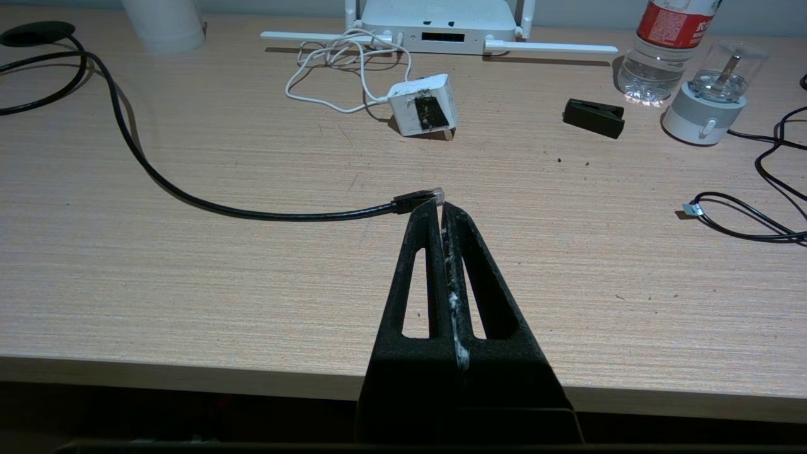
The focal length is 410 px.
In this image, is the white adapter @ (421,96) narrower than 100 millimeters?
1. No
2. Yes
2
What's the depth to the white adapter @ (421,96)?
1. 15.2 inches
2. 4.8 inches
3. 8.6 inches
1
